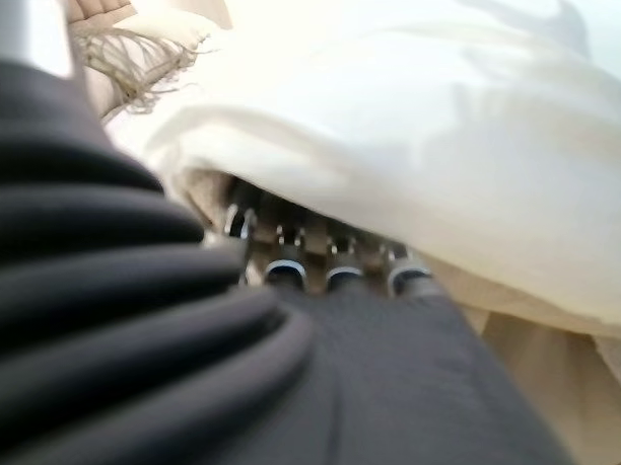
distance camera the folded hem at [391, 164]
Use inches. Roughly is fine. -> 4 in
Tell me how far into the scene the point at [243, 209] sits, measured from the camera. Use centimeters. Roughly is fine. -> 11 cm
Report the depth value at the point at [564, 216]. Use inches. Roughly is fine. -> 5 in
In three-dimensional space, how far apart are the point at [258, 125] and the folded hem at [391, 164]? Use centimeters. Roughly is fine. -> 5 cm
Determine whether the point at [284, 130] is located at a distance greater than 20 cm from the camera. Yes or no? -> No
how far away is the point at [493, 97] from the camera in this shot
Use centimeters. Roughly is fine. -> 12 cm
